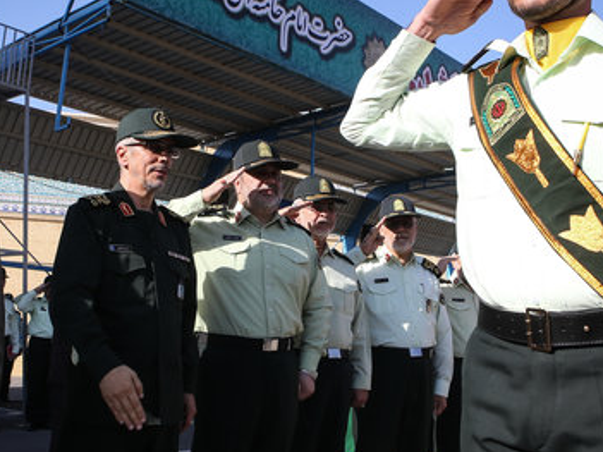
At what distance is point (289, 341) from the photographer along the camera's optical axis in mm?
3670

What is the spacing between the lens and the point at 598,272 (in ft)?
5.17

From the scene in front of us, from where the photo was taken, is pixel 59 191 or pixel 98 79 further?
pixel 59 191

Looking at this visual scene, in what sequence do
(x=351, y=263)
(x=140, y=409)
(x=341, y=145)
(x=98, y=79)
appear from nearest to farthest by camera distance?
(x=140, y=409), (x=351, y=263), (x=98, y=79), (x=341, y=145)

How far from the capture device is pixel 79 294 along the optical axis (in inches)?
110

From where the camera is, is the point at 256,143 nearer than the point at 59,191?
Yes

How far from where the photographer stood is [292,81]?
12819 mm

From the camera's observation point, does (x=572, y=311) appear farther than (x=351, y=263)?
No

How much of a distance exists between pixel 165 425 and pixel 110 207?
35.8 inches

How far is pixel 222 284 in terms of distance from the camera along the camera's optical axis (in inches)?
143

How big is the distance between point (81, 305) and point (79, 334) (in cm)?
11

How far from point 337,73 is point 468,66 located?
11369mm

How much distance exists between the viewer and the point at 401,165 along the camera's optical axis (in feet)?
59.6

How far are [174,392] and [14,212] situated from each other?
74.1 ft

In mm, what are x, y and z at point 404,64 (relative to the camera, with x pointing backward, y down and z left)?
(-2137, -480, -306)

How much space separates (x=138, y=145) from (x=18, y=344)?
10701mm

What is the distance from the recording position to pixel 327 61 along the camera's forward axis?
42.7ft

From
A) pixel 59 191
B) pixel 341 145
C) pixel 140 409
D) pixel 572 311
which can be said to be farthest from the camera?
pixel 59 191

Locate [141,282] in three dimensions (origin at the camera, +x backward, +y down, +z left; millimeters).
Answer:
(-2934, 227, 642)

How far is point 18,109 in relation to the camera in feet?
41.0

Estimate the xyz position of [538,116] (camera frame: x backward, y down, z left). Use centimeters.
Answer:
(-175, -27, -58)

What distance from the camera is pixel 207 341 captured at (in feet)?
11.7

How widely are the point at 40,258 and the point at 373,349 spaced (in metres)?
21.7
